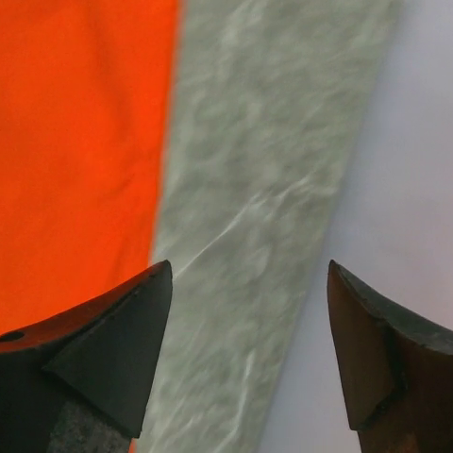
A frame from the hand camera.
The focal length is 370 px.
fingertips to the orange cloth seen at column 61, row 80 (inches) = 7
